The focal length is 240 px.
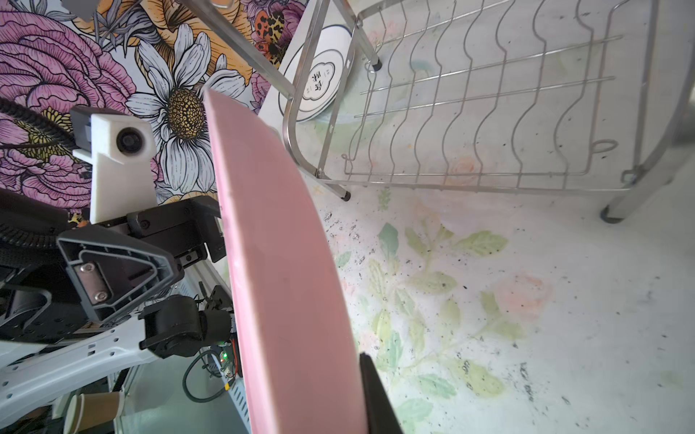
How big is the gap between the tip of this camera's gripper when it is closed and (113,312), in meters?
0.181

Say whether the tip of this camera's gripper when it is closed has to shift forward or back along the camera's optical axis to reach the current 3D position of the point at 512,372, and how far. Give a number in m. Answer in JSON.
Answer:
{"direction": "forward", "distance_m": 0.150}

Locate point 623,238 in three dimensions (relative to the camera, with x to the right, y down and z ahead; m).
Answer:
(0.257, 0.007, 0.220)

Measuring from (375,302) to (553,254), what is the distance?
8.05 inches

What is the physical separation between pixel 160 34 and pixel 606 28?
0.710 meters

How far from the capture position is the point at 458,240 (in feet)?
0.978

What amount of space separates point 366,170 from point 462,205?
0.159 metres

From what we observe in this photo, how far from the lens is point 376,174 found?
1.266 feet

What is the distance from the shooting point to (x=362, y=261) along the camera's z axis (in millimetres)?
368

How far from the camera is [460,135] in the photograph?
323mm

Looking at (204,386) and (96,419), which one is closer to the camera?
(204,386)

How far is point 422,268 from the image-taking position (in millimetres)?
315

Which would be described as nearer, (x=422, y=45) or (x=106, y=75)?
(x=422, y=45)

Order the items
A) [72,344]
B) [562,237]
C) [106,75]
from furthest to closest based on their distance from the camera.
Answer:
1. [106,75]
2. [72,344]
3. [562,237]

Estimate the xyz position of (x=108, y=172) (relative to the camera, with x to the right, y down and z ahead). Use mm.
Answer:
(-187, -44, 196)

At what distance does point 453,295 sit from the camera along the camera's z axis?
0.947 ft

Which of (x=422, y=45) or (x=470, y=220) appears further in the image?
(x=422, y=45)

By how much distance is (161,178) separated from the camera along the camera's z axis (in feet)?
1.933

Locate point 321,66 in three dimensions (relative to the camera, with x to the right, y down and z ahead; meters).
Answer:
(-0.040, -0.328, 0.520)

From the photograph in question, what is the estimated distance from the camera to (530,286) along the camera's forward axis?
25.0cm

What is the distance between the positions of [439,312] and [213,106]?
0.296 meters

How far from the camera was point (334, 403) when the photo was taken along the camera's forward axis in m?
0.060

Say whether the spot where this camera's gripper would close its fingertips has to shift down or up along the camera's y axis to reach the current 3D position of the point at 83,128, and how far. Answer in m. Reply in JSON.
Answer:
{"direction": "up", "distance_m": 0.123}

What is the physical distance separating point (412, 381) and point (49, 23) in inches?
29.77

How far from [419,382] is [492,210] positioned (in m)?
0.208

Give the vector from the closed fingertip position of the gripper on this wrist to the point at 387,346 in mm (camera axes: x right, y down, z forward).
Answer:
(62, 93, 226)

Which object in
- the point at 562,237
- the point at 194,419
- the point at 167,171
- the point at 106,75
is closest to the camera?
the point at 562,237
